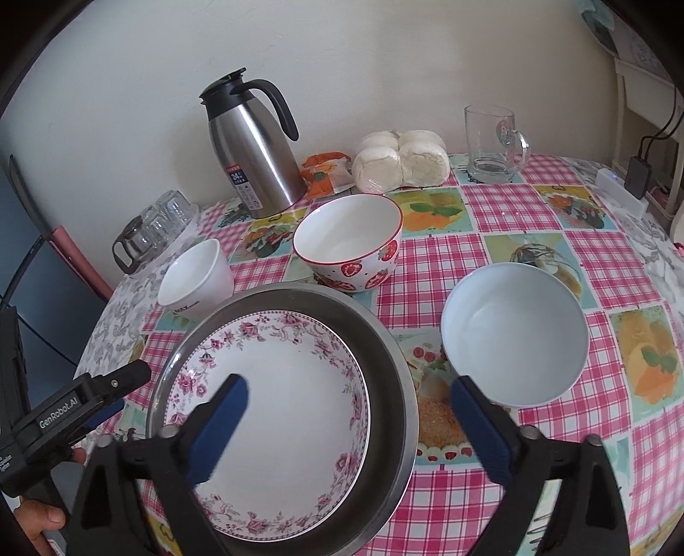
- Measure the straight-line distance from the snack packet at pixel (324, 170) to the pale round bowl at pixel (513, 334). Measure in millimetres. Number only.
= 371
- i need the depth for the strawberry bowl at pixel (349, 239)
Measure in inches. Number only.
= 12.3
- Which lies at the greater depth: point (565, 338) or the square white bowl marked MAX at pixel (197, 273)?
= square white bowl marked MAX at pixel (197, 273)
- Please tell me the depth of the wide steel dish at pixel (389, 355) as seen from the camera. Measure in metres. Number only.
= 0.161
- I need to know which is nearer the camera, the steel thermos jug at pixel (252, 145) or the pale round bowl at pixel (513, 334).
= pale round bowl
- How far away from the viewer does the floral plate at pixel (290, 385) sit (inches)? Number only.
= 7.9
